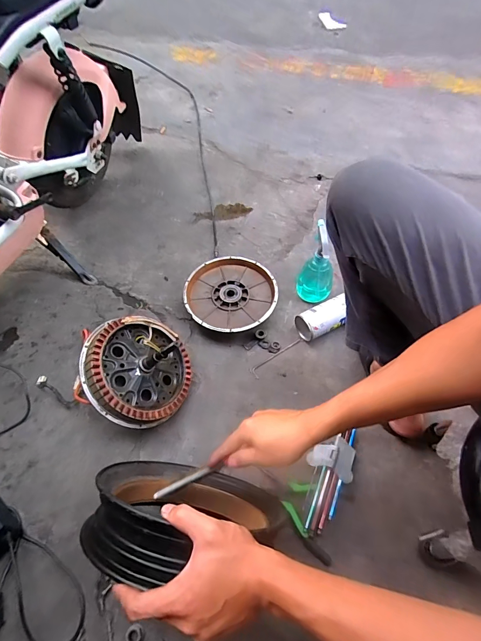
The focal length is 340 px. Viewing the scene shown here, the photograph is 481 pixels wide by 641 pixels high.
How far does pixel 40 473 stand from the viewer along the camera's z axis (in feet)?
2.096

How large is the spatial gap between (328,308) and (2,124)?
0.833 metres

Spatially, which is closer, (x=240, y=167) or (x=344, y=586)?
(x=344, y=586)

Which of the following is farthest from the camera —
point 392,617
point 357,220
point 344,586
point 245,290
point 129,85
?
point 129,85

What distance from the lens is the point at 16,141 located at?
0.769 m

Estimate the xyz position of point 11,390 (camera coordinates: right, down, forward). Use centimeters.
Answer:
(-48.1, 14.7, 71.7)

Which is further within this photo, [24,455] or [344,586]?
[24,455]

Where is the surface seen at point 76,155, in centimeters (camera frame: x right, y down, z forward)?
(-40.9, -41.3, 85.3)

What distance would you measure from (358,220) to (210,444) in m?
0.478

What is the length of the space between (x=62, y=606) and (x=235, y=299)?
63.0cm

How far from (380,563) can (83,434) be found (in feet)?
1.893

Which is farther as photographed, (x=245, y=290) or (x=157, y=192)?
(x=157, y=192)

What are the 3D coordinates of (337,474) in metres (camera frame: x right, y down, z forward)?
(0.172, 0.275, 0.607)

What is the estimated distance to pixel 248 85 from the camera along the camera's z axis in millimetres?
1359

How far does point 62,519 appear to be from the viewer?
595 mm

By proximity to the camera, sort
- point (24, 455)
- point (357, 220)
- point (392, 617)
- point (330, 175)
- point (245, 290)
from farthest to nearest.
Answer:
point (330, 175) > point (245, 290) > point (24, 455) > point (357, 220) > point (392, 617)

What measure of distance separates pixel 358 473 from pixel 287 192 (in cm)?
83.3

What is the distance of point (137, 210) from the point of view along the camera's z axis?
40.82 inches

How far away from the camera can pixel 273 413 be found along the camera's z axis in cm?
46.1

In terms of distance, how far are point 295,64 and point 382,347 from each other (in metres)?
1.399

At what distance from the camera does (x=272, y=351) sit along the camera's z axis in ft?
2.552

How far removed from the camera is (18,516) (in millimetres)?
594

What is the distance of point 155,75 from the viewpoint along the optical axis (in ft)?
4.836
